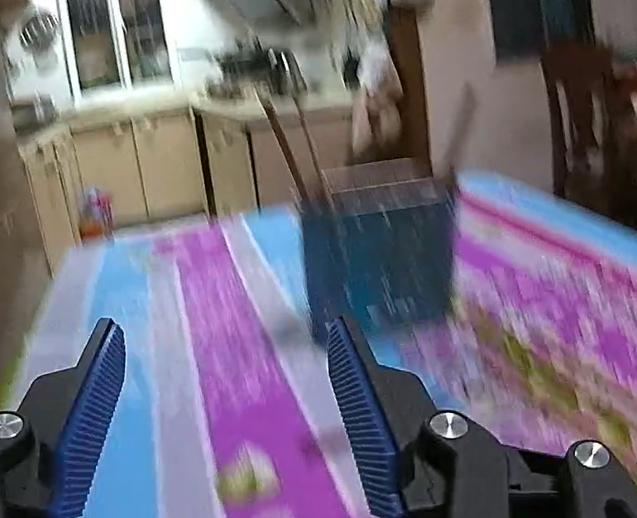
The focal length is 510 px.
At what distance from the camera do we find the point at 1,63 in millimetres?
1063

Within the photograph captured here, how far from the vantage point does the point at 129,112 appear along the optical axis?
2914mm

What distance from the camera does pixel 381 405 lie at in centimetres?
9.1

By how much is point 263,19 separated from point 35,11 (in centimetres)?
165.1

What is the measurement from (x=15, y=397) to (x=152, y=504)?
19.6 cm

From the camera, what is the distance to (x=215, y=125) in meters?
2.331

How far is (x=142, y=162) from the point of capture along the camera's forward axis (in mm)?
3042

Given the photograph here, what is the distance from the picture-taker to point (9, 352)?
0.910 metres

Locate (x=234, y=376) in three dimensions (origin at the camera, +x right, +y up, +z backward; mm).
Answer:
(-72, -106, -446)

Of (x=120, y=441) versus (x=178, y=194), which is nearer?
(x=120, y=441)

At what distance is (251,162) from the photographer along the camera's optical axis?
186.0 centimetres

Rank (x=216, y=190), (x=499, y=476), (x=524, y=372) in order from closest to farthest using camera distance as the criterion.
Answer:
(x=499, y=476), (x=524, y=372), (x=216, y=190)

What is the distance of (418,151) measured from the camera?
1796mm

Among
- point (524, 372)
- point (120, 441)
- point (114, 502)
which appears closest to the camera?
point (114, 502)

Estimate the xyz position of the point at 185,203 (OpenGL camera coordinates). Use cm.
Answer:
(-86.9, 36.3, -325.4)

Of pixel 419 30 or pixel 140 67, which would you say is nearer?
pixel 419 30

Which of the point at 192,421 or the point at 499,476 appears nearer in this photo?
the point at 499,476

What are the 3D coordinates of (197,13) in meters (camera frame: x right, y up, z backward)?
(-0.830, 1.754, -3.272)

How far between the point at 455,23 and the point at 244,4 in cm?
150.6

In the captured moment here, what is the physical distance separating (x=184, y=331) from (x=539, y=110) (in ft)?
6.304

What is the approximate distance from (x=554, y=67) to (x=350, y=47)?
89.9cm

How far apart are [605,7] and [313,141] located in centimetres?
168.2

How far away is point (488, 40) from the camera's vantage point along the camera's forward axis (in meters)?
1.742
